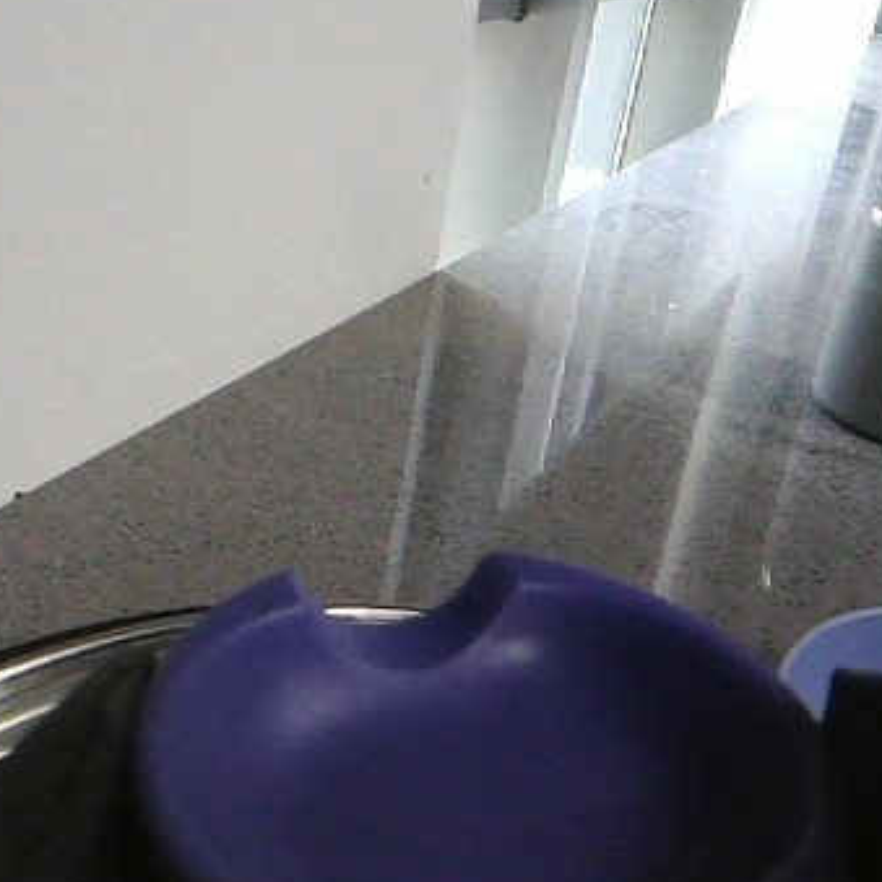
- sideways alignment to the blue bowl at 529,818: Right 2 mm.
